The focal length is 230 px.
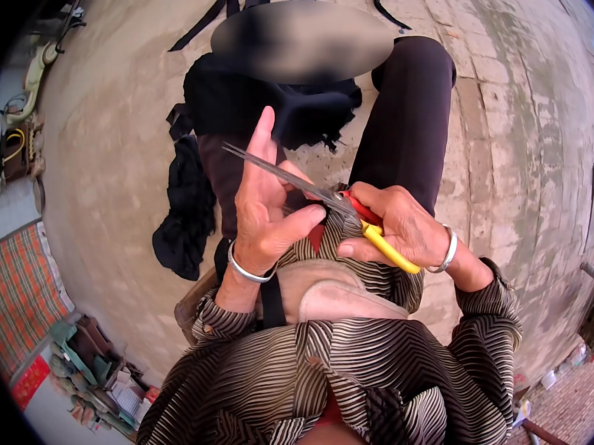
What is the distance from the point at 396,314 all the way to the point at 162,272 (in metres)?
1.09

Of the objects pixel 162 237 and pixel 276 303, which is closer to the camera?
pixel 276 303

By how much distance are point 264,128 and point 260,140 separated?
12 mm

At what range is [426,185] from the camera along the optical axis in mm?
292

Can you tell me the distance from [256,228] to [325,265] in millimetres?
126

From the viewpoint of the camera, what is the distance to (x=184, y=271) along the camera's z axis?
35.84 inches

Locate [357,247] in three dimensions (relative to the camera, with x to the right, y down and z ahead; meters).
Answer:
(0.053, 0.022, 0.195)

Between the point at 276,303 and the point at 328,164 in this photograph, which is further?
the point at 328,164

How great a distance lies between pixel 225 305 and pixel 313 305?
0.11 m

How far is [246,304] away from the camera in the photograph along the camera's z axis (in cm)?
27.2

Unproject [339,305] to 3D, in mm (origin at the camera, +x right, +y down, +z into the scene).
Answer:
(52, 103, 267)

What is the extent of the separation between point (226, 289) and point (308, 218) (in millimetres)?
134

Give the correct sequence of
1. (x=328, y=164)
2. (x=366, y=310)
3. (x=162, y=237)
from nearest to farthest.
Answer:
1. (x=366, y=310)
2. (x=328, y=164)
3. (x=162, y=237)

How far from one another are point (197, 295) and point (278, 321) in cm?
15.3

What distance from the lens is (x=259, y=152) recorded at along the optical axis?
19.3 centimetres

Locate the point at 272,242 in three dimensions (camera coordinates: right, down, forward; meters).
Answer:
(-0.020, 0.016, 0.189)

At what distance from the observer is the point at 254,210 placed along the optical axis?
198 mm

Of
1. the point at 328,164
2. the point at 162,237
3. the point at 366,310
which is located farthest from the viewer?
the point at 162,237

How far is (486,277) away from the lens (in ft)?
0.67

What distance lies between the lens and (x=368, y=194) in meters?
0.21

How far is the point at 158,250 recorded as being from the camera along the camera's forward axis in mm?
917

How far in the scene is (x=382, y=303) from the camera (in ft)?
0.92
